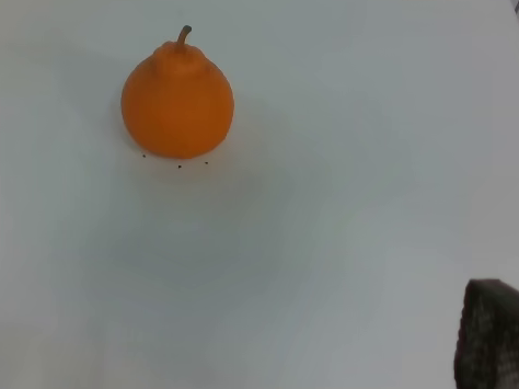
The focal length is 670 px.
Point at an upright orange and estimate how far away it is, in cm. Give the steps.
Pixel: (176, 105)
Edges: (144, 60), (210, 152)
Size in pixels = sqrt((210 - 144)^2 + (152 - 60)^2) = 113 px
Physical size ≈ 8.1 cm
Distance = focal length * physical size / size in pixels = 670 * 8.1 / 113 = 48.0 cm
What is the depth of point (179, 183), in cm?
48.3
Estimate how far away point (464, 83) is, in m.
0.573
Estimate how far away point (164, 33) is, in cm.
60.4
